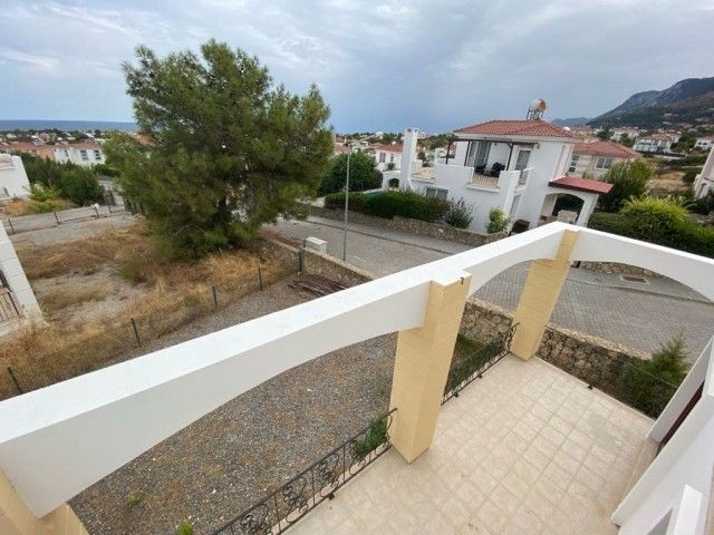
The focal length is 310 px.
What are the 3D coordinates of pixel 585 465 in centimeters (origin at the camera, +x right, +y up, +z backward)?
(408, -354, -548)

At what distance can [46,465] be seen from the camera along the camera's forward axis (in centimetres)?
208

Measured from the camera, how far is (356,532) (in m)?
4.38

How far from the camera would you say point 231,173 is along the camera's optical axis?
12742 mm

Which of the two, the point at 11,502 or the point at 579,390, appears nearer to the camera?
the point at 11,502

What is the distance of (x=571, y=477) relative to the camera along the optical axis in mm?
5281

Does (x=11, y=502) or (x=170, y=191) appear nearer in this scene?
(x=11, y=502)

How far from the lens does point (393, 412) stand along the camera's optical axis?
523cm

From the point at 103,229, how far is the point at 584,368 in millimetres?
26813

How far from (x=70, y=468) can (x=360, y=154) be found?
30.5 meters

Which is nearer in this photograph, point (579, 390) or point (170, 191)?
point (579, 390)

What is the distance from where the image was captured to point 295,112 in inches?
500

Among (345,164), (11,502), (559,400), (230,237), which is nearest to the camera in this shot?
(11,502)

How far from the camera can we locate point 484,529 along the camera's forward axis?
4.52 m

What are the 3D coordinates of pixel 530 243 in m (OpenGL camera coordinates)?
(3.14, 0.43, -5.55)

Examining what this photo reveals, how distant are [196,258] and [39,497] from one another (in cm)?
1294

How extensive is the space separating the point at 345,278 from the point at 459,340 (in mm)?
5032

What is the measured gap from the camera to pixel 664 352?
6660 mm

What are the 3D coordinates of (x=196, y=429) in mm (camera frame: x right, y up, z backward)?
(-3403, -3450, -6516)

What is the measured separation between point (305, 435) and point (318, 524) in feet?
6.86

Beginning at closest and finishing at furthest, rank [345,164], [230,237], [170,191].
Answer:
[170,191]
[230,237]
[345,164]

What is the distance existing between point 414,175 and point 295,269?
453 inches

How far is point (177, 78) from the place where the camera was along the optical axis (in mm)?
10742
